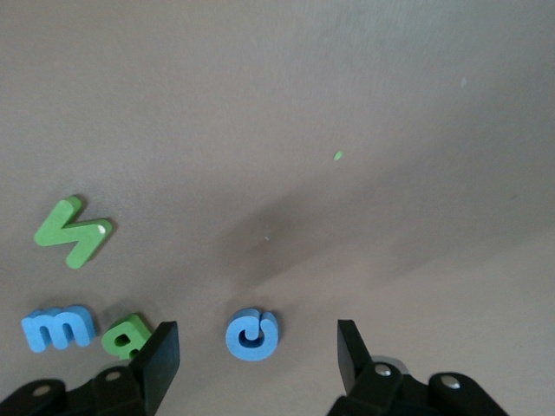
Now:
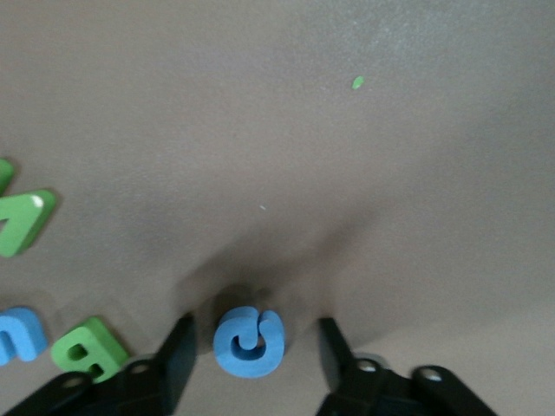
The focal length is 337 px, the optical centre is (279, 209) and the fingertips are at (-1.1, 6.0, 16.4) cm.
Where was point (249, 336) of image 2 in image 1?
[252, 330]
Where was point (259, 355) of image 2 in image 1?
[259, 344]
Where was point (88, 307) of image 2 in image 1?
[131, 306]
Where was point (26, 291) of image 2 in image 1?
[84, 294]
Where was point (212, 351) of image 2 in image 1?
[225, 340]
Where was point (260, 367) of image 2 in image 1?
[259, 353]
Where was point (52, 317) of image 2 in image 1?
[101, 314]
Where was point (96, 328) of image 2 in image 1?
[137, 322]
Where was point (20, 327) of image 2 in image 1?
[79, 320]
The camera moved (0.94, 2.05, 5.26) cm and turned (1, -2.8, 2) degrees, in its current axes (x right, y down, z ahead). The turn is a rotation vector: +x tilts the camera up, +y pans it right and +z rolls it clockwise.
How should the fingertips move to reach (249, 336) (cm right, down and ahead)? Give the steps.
Same point in image 1: (252, 330)
Lens distortion: small
Corrected for the turn = (252, 330) rotated by (-1, 2.8, -2) degrees = (273, 337)
Shift in x = 273 - 249 = 24 px
Pixels from centre = 273 - 279 = -6 px
Depth = (focal length * move right - pixels from centre * move ahead) / shift = (337 * 0.94 - (-6) * 5.26) / 24 = (316.78 - (-31.56)) / 24 = 348.34 / 24 = 14.5 cm
Right of the camera = (x - centre x) * depth / focal length = (249 - 279) * 14.5 / 337 = -1.3 cm
Down from the camera = (y - centre y) * depth / focal length = (336 - 209) * 14.5 / 337 = 5.5 cm
Offset = (right, down, depth) - fingertips = (-1.3, 5.5, 14.5) - (-1.1, 6.0, 16.4) = (-0.2, -0.5, -1.9) cm
Would the fingertips close on that exact spot? yes
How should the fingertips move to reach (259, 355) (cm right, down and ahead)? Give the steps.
Same point in image 1: (259, 344)
Lens distortion: small
Corrected for the turn = (259, 344) rotated by (-1, 2.8, -2) degrees = (280, 351)
Shift in x = 280 - 259 = 21 px
Pixels from centre = 280 - 279 = 1 px
Depth = (focal length * move right - pixels from centre * move ahead) / shift = (337 * 0.94 - 1 * 5.26) / 21 = (316.78 - 5.26) / 21 = 311.52 / 21 = 14.8 cm
Right of the camera = (x - centre x) * depth / focal length = (259 - 279) * 14.8 / 337 = -0.9 cm
Down from the camera = (y - centre y) * depth / focal length = (355 - 209) * 14.8 / 337 = 6.4 cm
Offset = (right, down, depth) - fingertips = (-0.9, 6.4, 14.8) - (-1.1, 6.0, 16.4) = (0.2, 0.4, -1.6) cm
Would the fingertips close on that exact spot? yes
